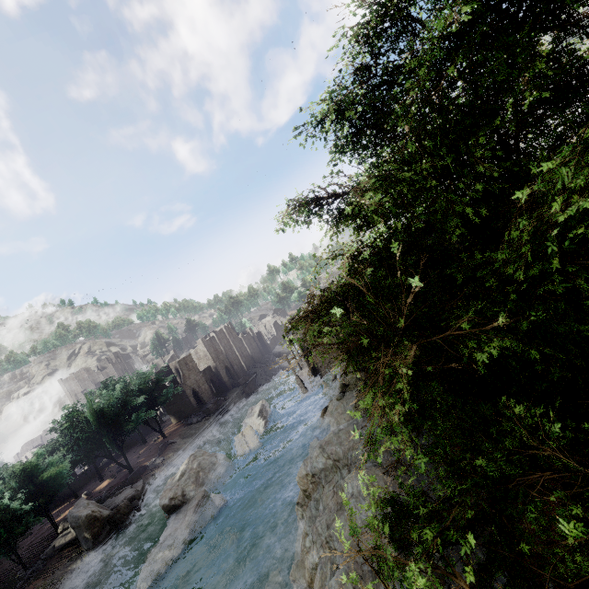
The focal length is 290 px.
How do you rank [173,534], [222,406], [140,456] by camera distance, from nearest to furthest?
[173,534]
[140,456]
[222,406]

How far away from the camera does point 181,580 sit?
18734mm

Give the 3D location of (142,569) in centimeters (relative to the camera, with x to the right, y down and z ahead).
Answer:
(-1037, 1870, 2005)

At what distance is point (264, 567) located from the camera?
54.2 ft

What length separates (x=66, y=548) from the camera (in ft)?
89.4

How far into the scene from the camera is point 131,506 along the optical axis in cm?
2944

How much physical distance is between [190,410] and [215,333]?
18.8 metres

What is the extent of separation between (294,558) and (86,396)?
33687mm

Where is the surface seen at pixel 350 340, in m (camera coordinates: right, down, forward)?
(0.81, 0.68, 4.29)

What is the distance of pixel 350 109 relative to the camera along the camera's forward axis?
5.02 meters

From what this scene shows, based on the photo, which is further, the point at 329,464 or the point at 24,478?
the point at 24,478

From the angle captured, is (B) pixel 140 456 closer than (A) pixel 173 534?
No

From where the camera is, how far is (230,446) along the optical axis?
115 ft

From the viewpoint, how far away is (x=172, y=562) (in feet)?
68.2

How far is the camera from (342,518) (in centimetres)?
1203

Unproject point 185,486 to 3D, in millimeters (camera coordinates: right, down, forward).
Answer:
(-9871, 17368, 26656)

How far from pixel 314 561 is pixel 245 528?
11067 millimetres

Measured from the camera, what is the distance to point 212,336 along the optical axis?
218ft

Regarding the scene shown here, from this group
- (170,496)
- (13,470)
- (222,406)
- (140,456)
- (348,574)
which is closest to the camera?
(348,574)

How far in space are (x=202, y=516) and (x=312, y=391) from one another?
19.5m

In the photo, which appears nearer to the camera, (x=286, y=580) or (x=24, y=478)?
(x=286, y=580)

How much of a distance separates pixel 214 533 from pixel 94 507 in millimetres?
14441

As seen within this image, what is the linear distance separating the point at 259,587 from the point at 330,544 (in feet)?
25.3
